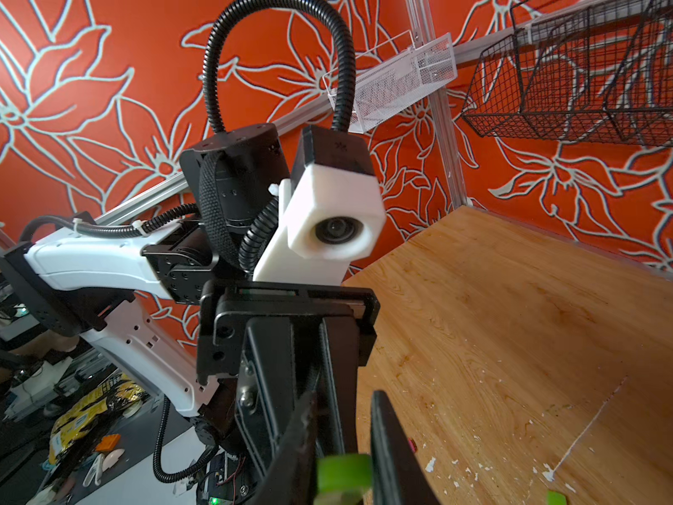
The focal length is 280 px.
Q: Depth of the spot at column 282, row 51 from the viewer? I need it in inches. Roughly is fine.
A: I'd estimate 25 in.
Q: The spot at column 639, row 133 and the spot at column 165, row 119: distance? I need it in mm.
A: I'd say 853 mm.
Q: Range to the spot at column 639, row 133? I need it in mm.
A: About 415 mm from the camera.
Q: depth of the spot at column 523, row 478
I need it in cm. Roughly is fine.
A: Around 35 cm.
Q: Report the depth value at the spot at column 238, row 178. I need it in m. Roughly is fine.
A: Approximately 0.20 m.
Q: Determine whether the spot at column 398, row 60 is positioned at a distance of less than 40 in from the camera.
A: Yes
